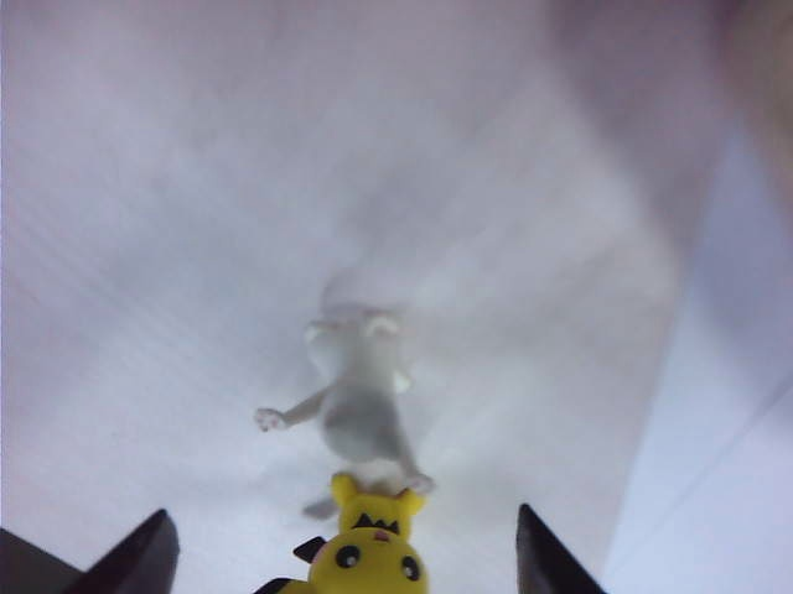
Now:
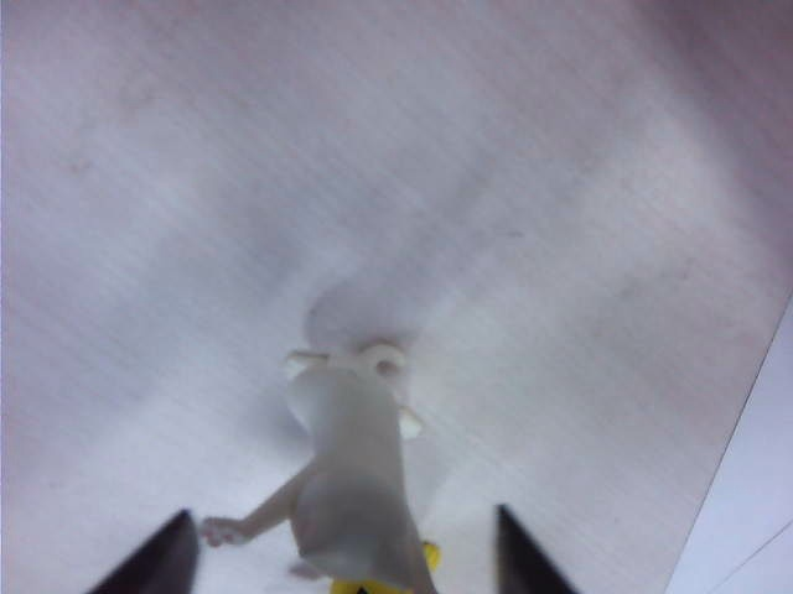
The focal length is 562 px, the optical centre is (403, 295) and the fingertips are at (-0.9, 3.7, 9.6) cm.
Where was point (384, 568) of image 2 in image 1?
[383, 441]
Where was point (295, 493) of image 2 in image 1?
[320, 400]
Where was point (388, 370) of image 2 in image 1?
[384, 335]
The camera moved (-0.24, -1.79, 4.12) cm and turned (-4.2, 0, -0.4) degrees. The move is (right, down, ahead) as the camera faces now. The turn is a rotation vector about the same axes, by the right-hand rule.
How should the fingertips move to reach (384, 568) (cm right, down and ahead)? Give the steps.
Same point in image 1: (383, 441)
Lens distortion: small
Without the rotation = (383, 441) rotated by (4.2, 0, 0.4) degrees = (382, 398)
Parallax in y = 398 - 568 = -170 px
Pixels from centre = 398 - 295 = 103 px
Depth = (focal length · move down - pixels from centre · move ahead) / parallax = (562 · (-1.79) - 103 · 4.12) / (-170) = (-1005.98 - 424.36) / (-170) = -1430.34 / (-170) = 8.4 cm
Right of the camera = (x - centre x) · depth / focal length = (384 - 403) · 8.4 / 562 = -0.3 cm
Down from the camera = (y - centre y) · depth / focal length = (568 - 295) · 8.4 / 562 = 4.1 cm
From the fingertips = (right, down, depth) - fingertips = (-0.3, 4.1, 8.4) - (-0.9, 3.7, 9.6) = (0.6, 0.4, -1.2) cm
Between the fingers? yes
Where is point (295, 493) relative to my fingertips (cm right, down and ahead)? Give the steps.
Same point in image 1: (320, 400)
Lens distortion: small
Without the rotation = (320, 400) rotated by (4.2, 0, 0.4) degrees = (320, 357)
Parallax in y = 357 - 493 = -136 px
Pixels from centre = 357 - 295 = 62 px
Depth = (focal length · move down - pixels from centre · move ahead) / parallax = (562 · (-1.79) - 62 · 4.12) / (-136) = (-1005.98 - 255.44) / (-136) = -1261.42 / (-136) = 9.3 cm
Right of the camera = (x - centre x) · depth / focal length = (295 - 403) · 9.3 / 562 = -1.8 cm
Down from the camera = (y - centre y) · depth / focal length = (493 - 295) · 9.3 / 562 = 3.3 cm
From the fingertips = (right, down, depth) - fingertips = (-1.8, 3.3, 9.3) - (-0.9, 3.7, 9.6) = (-0.9, -0.4, -0.3) cm
Between the fingers? yes
